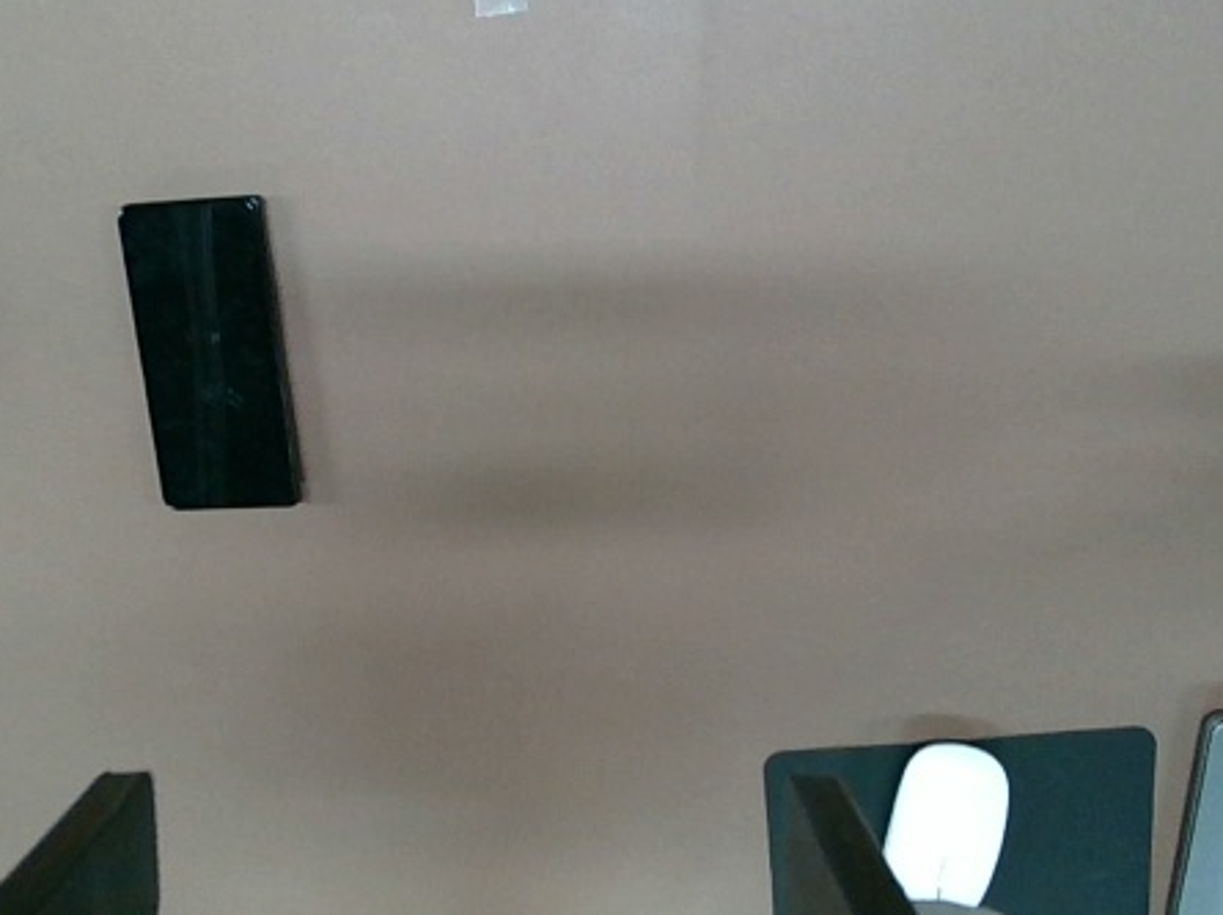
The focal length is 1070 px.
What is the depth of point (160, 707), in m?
0.592
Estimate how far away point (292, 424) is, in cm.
53.8
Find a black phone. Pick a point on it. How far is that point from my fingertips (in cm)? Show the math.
Where the fingertips would meet: at (472, 799), depth ≈ 16.4 cm
Black phone: at (204, 289), depth ≈ 51.8 cm
Forward = object depth - fingertip depth = 51.8 - 16.4 = 35.4 cm
Right of the fingertips ≈ -15.2 cm
Down from the fingertips ≈ -11.4 cm
Straight-line distance = sqrt(forward^2 + right^2 + down^2) = sqrt(35.4^2 + (-15.2)^2 + (-11.4)^2) = 40.2 cm
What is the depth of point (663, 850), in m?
0.597
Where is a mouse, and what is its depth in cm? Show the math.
Location: (949, 817)
Opposite edges: (894, 811), (1001, 837)
Apparent size = sqrt((1001 - 894)^2 + (837 - 811)^2) = 110 px
Real size ≈ 5.9 cm
Depth = focal length * real size / apparent size = 1070 * 5.9 / 110 = 57.4 cm
